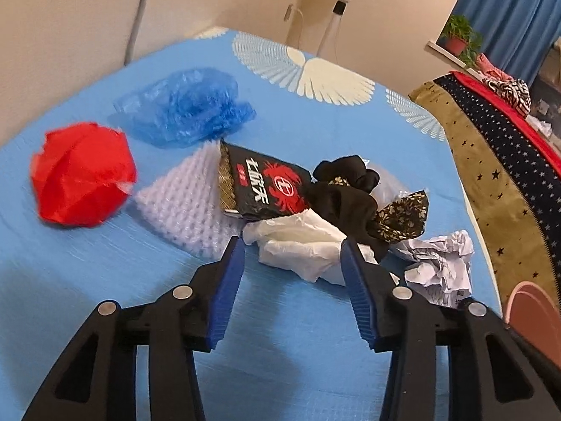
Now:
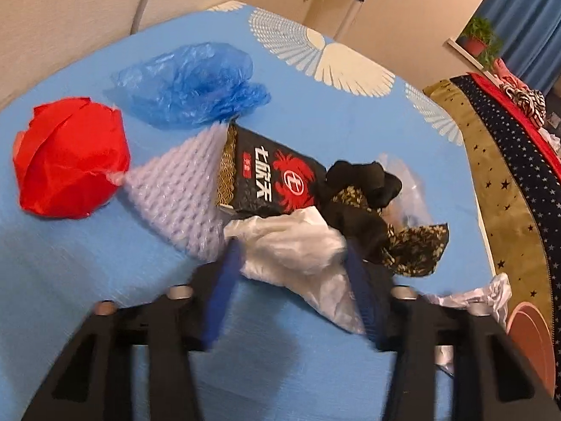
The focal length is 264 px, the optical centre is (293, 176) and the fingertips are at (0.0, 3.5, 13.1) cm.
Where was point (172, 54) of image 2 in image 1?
[165, 81]
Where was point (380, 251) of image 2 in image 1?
[373, 223]
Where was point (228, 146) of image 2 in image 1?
[222, 161]
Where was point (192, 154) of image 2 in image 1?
[192, 170]
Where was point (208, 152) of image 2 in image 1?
[205, 166]
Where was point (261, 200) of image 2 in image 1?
[260, 203]
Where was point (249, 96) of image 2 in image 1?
[237, 113]
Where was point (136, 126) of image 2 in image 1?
[139, 147]
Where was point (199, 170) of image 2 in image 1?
[200, 182]
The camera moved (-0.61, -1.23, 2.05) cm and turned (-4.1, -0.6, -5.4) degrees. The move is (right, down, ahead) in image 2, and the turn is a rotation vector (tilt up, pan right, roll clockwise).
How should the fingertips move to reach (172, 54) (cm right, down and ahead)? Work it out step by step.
Match in image 1: (165, 81)
Lens distortion: too large to triangulate
Depth by eye ~ 18.2 cm
Right of the camera ~ -9.8 cm
Down from the camera ~ -10.0 cm
From the fingertips = (right, down, depth) - fingertips = (-9.8, -10.0, 18.2) - (0.0, 3.5, 13.1) = (-9.8, -13.5, 5.1) cm
Between the fingers? no
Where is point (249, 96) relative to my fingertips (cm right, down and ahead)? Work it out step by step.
Match in image 1: (237, 113)
Lens distortion: small
Without the rotation = (237, 113) rotated by (4.1, 0.6, 5.4) degrees = (246, 88)
Disparity in y = 88 - 96 = -8 px, too small to triangulate
Depth by eye ~ 20.1 cm
Right of the camera ~ -3.5 cm
Down from the camera ~ -6.4 cm
From the fingertips = (right, down, depth) - fingertips = (-3.5, -6.4, 20.1) - (0.0, 3.5, 13.1) = (-3.5, -9.9, 7.0) cm
Between the fingers? no
